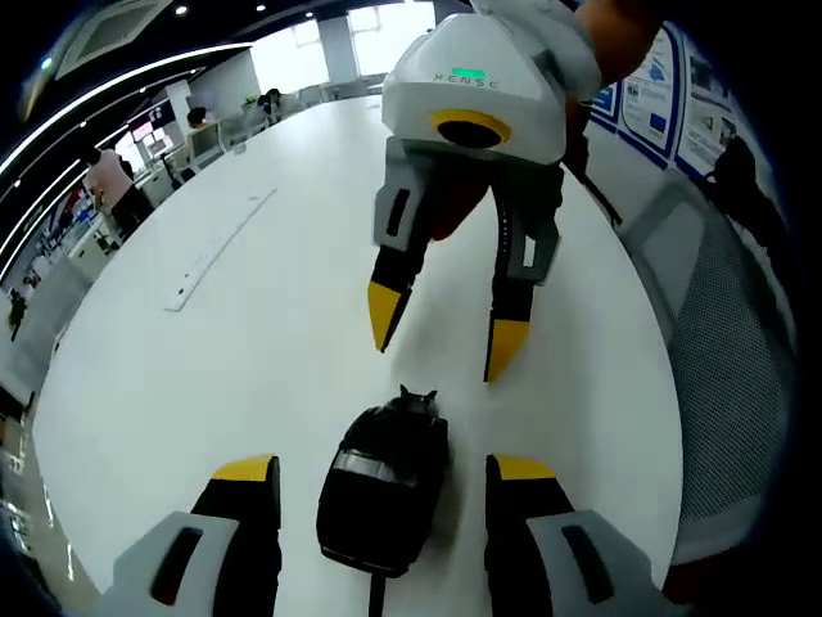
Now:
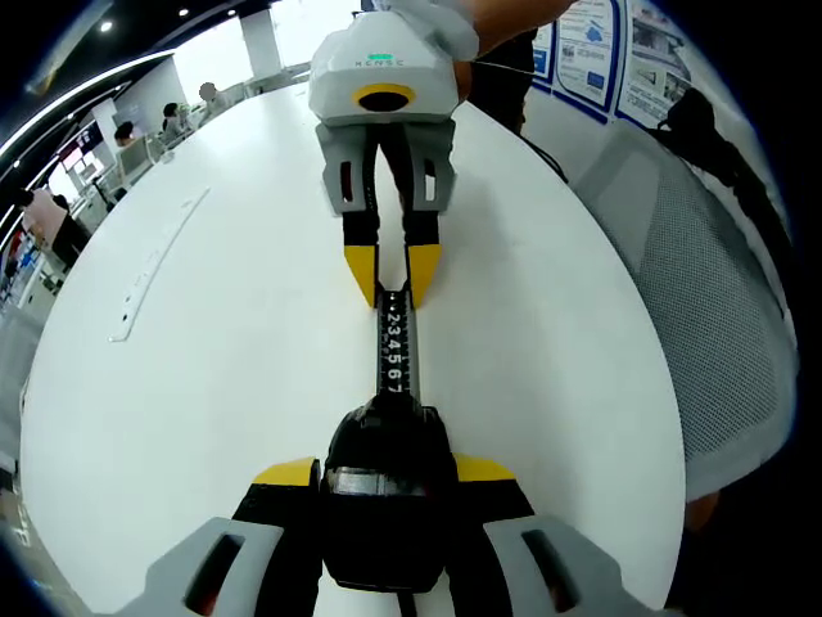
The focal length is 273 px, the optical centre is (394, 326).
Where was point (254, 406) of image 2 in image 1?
[291, 393]
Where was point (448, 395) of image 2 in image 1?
[467, 416]
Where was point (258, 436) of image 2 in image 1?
[288, 420]
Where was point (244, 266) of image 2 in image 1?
[304, 268]
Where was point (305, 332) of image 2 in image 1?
[349, 337]
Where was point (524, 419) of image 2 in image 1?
[532, 452]
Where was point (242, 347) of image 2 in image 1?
[290, 340]
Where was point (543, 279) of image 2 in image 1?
[578, 323]
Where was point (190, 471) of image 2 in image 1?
[217, 438]
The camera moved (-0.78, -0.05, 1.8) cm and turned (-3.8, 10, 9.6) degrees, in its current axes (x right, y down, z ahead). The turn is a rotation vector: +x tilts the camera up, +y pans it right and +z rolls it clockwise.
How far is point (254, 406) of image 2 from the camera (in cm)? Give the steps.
Same point in image 1: (291, 393)
Lens distortion: too large to triangulate
Estimated depth ≈ 16.8 cm
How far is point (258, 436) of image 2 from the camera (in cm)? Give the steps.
Same point in image 1: (288, 420)
Lens distortion: too large to triangulate
Estimated depth ≈ 15.7 cm
